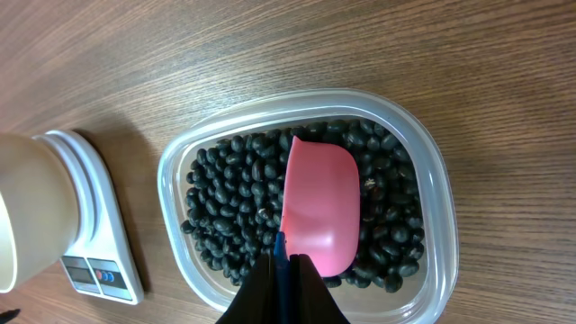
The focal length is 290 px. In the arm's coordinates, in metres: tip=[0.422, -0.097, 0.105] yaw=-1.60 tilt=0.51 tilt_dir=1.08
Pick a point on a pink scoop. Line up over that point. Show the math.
Pink scoop: pixel (320, 208)
Where the gripper would land: (330, 218)
Offset right in the picture: about -0.005 m
Offset up in the picture: about 0.004 m
Picture right, in the arm's axes = (cos(yaw), sin(yaw)) = (cos(-1.60), sin(-1.60)) = (-0.029, -1.000)
Picture up, in the arm's axes = (-sin(yaw), cos(yaw)) = (1.000, -0.029)
Move = offset right * picture right + offset up * picture up = -0.005 * (-0.029, -1.000) + 0.004 * (1.000, -0.029) = (0.004, 0.005) m
Target = tip + move = (0.422, -0.097) + (0.004, 0.005) = (0.426, -0.092) m
Length of the move = sqrt(0.004^2 + 0.005^2) = 0.006 m
Lined up before moving (within 0.02 m)? 0.006 < 0.02, so yes
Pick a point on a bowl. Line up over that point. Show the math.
Bowl: pixel (294, 108)
Where the gripper would land: (330, 218)
Offset right in the picture: about -0.017 m
Offset up in the picture: about 0.050 m
Picture right, in the arm's axes = (cos(yaw), sin(yaw)) = (cos(-1.60), sin(-1.60)) = (-0.029, -1.000)
Picture up, in the arm's axes = (-sin(yaw), cos(yaw)) = (1.000, -0.029)
Move = offset right * picture right + offset up * picture up = -0.017 * (-0.029, -1.000) + 0.050 * (1.000, -0.029) = (0.050, 0.016) m
Target = tip + move = (0.422, -0.097) + (0.050, 0.016) = (0.472, -0.081) m
Length of the move = sqrt(0.050^2 + 0.016^2) = 0.052 m
Lined up before moving (within 0.02 m)? 0.052 >= 0.02, so no
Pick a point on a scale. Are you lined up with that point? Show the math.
Scale: pixel (96, 261)
Where the gripper would land: (330, 218)
Offset right in the picture: about -0.309 m
Offset up in the picture: about -0.140 m
Picture right, in the arm's axes = (cos(yaw), sin(yaw)) = (cos(-1.60), sin(-1.60)) = (-0.029, -1.000)
Picture up, in the arm's axes = (-sin(yaw), cos(yaw)) = (1.000, -0.029)
Move = offset right * picture right + offset up * picture up = -0.309 * (-0.029, -1.000) + (-0.140) * (1.000, -0.029) = (-0.131, 0.313) m
Target = tip + move = (0.422, -0.097) + (-0.131, 0.313) = (0.291, 0.216) m
Length of the move = sqrt((-0.131)^2 + 0.313^2) = 0.339 m
Lined up (within 0.02 m)? 0.339 >= 0.02, so no
